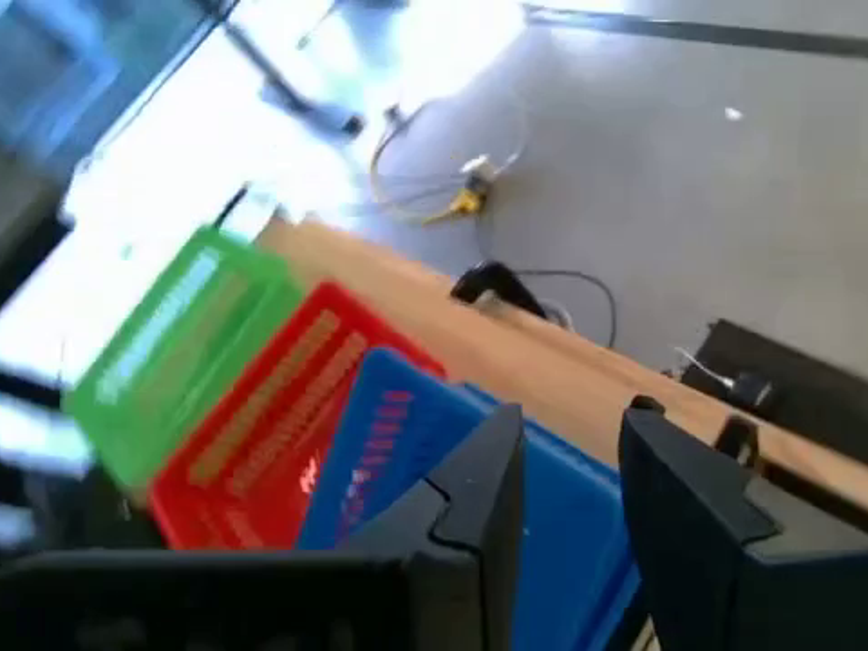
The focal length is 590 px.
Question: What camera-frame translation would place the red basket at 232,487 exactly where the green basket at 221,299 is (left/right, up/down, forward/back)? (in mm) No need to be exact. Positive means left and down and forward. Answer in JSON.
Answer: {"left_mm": 37, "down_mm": -109, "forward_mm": 60}

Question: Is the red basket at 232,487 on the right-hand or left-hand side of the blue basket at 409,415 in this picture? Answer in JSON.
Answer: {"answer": "left"}

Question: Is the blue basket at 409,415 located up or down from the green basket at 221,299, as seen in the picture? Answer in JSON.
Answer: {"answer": "down"}

